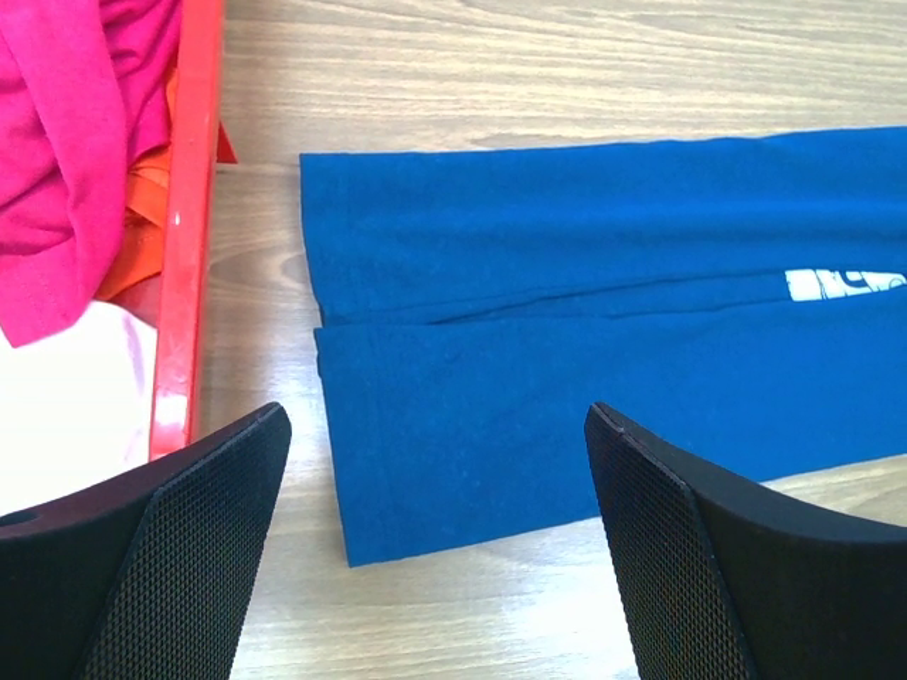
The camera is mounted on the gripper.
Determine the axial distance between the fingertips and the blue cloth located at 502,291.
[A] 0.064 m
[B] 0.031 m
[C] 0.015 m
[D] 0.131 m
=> [D] 0.131 m
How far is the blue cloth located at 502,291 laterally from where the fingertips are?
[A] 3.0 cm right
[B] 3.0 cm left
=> [A] 3.0 cm right
